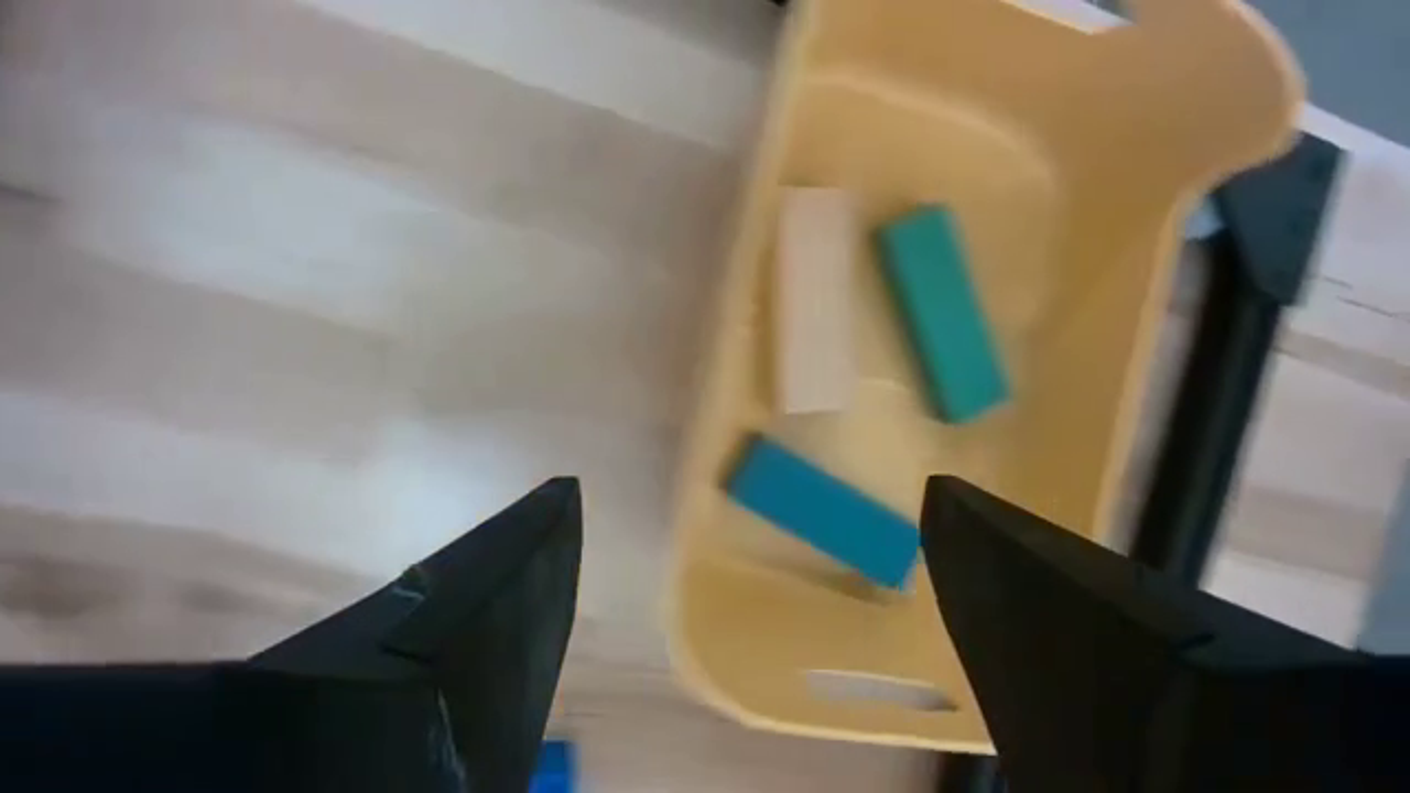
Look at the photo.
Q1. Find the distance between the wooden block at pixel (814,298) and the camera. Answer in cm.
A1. approx. 23.3 cm

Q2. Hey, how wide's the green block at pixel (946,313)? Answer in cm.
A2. approx. 2.8 cm

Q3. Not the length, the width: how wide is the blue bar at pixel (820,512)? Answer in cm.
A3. approx. 2.4 cm

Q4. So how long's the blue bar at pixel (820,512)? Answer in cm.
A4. approx. 7.2 cm

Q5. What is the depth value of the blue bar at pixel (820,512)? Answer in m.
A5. approx. 0.238 m

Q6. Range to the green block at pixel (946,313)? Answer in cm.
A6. approx. 24.2 cm

